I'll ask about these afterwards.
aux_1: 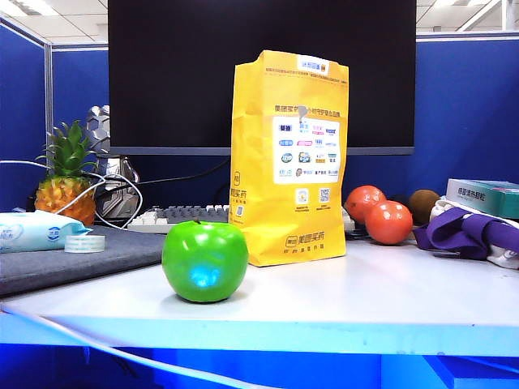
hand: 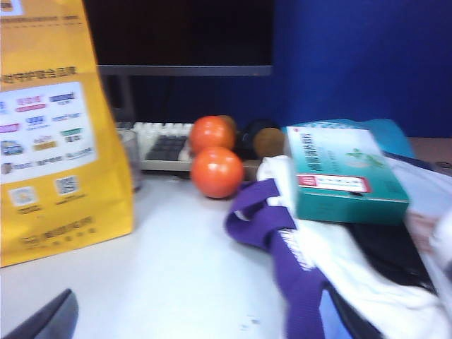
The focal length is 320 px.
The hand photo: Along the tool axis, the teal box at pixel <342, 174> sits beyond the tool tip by 22.9 cm.
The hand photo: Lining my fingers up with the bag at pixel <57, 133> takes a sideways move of 16.5 cm left.
